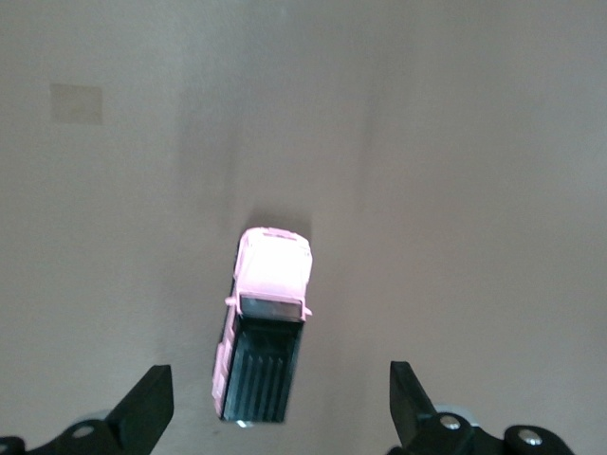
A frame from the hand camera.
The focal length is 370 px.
The z-distance from the camera to the spot at column 386, row 73 is 27.2 cm.
Measured from the camera, the closer of the spot at column 223, row 57 and the spot at column 543, row 352 is the spot at column 223, row 57.
The distance of the spot at column 543, row 352 from the spot at column 444, row 74 is about 26.2 cm.
The spot at column 414, row 239 sits 29.3 cm from the camera.
The picture puts the spot at column 405, row 69 at a depth of 27.5 cm.
The spot at column 444, row 74 has a depth from the camera of 28.2 cm.
The range from the camera to the spot at column 345, row 421 is 29.8 cm.
The direct distance between the spot at column 405, row 69 and the spot at column 223, row 57 works out to 13.3 cm.
